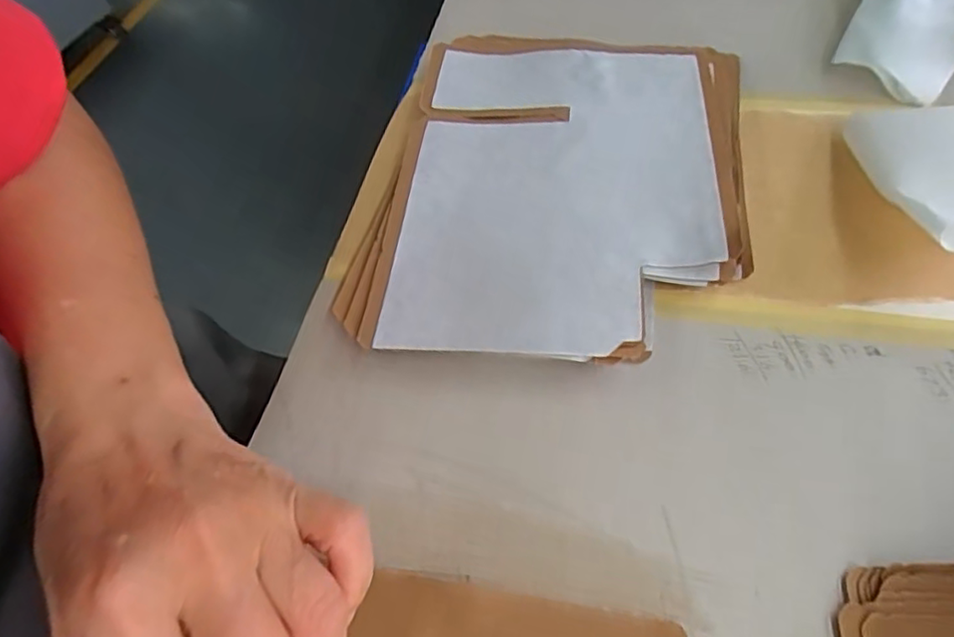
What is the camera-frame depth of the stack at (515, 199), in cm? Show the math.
Edges: (345, 260), (753, 260)
True size across the view: about 24.7 cm
Size in the image = 753 - 345 = 408 px
Focal length: about 610 px
Distance from the camera = focal length * true size / size in the image = 610 * 24.7 / 408 = 36.9 cm
